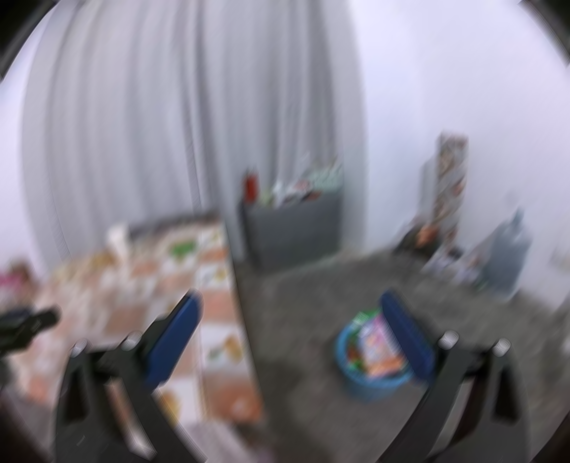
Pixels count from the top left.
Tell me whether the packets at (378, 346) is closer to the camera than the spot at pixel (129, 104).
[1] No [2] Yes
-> [2]
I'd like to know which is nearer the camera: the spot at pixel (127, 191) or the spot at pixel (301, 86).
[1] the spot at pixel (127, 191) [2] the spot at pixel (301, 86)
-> [1]
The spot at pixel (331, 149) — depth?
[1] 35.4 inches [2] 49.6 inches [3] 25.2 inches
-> [2]
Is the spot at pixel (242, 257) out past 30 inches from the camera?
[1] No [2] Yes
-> [2]
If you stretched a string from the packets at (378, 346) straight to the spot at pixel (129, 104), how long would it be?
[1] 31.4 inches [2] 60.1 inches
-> [2]
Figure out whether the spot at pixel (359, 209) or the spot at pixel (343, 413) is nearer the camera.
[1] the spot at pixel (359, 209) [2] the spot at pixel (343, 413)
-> [2]
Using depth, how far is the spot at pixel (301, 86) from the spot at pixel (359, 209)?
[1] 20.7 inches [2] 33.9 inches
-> [2]
